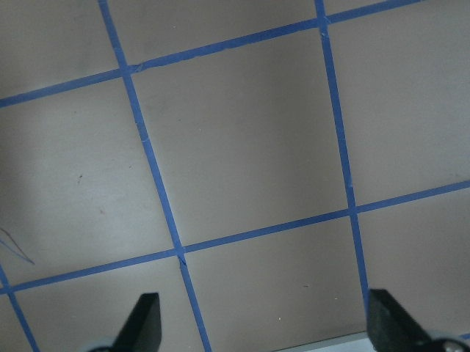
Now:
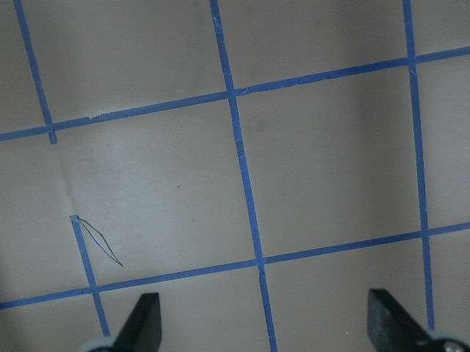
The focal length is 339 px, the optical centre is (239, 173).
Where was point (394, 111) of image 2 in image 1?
[308, 80]
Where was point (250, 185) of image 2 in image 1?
[158, 171]
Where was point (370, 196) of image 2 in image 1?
[290, 174]
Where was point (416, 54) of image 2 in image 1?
[327, 14]
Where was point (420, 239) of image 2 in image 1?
[348, 217]
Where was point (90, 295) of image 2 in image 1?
[5, 295]
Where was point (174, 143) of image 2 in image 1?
[69, 130]
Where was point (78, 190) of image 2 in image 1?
out of view
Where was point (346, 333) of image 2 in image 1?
[279, 318]
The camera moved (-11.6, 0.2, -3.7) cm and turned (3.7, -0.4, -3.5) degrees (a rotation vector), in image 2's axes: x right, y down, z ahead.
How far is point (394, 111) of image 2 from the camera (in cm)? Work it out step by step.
Same point in image 1: (308, 80)
Lens distortion: small
With the camera's turn undone = (308, 80) rotated by (-3.7, 0.4, 3.5) degrees = (314, 107)
Parallax in x = 314 - 394 = -80 px
Pixels from centre = 314 - 239 = 75 px
Depth = (focal length * move right - pixels from centre * move ahead) / parallax = (339 * (-11.6) - 75 * (-3.7)) / (-80) = (-3932.4 - (-277.5)) / (-80) = -3654.9 / (-80) = 45.7 cm
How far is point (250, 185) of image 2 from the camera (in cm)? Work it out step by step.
Same point in image 1: (158, 171)
Lens distortion: small
With the camera's turn undone = (158, 171) rotated by (-3.7, 0.4, 3.5) degrees = (160, 188)
Parallax in x = 160 - 250 = -90 px
Pixels from centre = 160 - 239 = -79 px
Depth = (focal length * move right - pixels from centre * move ahead) / parallax = (339 * (-11.6) - (-79) * (-3.7)) / (-90) = (-3932.4 - 292.3) / (-90) = -4224.7 / (-90) = 46.9 cm
